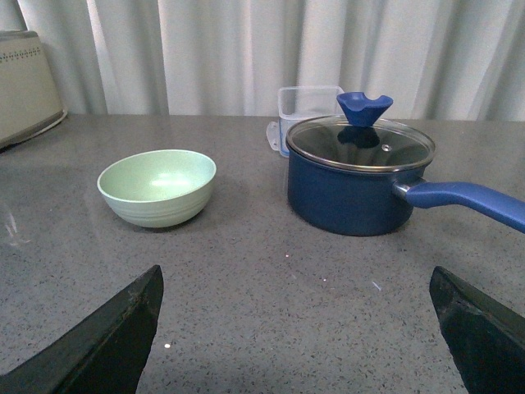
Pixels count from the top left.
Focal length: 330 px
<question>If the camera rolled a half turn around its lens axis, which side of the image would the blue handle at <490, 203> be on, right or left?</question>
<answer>Left</answer>
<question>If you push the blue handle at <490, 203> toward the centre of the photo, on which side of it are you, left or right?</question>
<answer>Right</answer>
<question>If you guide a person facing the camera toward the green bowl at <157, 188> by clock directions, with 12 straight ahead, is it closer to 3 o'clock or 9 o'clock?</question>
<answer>3 o'clock</answer>
